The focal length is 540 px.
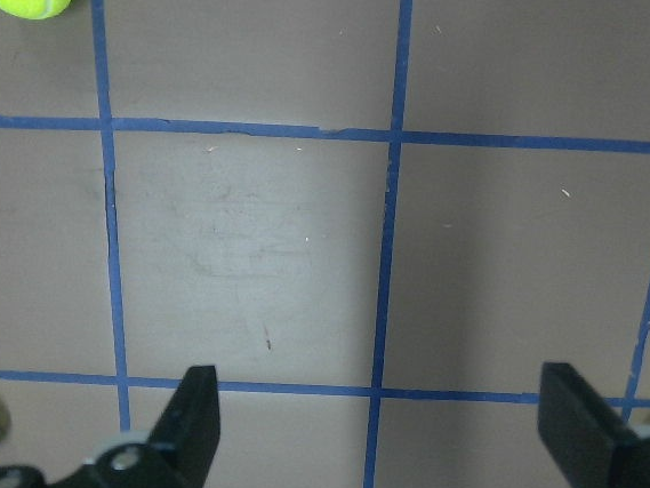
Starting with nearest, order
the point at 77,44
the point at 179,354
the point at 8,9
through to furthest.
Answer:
the point at 8,9, the point at 77,44, the point at 179,354

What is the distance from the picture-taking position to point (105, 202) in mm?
467

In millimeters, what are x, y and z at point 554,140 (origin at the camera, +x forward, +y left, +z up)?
(439, -191, 86)

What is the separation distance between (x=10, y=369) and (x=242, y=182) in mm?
292

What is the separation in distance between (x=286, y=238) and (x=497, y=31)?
0.791 ft

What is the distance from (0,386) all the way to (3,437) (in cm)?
5.6

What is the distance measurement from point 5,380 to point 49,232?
15.9 cm

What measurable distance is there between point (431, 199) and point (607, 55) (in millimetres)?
179

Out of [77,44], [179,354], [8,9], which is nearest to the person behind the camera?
[8,9]

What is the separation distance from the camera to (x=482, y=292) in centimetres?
47.7

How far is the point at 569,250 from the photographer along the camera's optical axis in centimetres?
46.4

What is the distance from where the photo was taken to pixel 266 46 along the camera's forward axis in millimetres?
428

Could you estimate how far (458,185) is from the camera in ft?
1.483

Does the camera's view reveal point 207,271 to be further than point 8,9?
Yes

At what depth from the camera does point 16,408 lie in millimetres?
526

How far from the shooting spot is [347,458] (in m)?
0.528

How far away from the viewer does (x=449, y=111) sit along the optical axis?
0.436m

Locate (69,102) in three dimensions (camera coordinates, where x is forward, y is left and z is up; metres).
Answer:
(0.446, 0.211, 0.117)

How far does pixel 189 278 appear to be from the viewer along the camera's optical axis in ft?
1.586

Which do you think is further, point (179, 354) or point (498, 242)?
point (179, 354)

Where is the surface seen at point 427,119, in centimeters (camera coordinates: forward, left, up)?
(43.8, -8.5, 10.3)

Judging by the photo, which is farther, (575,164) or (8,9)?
(575,164)

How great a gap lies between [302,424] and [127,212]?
0.844ft
